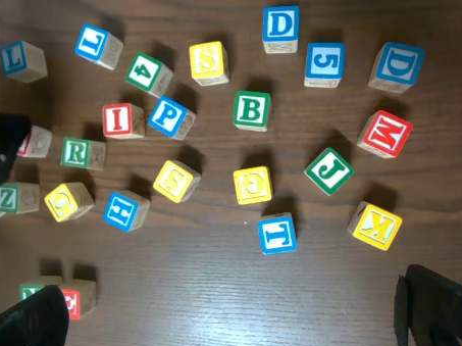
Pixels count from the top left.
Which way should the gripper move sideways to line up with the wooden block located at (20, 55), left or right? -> Left.
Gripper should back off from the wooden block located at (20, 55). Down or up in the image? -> Down.
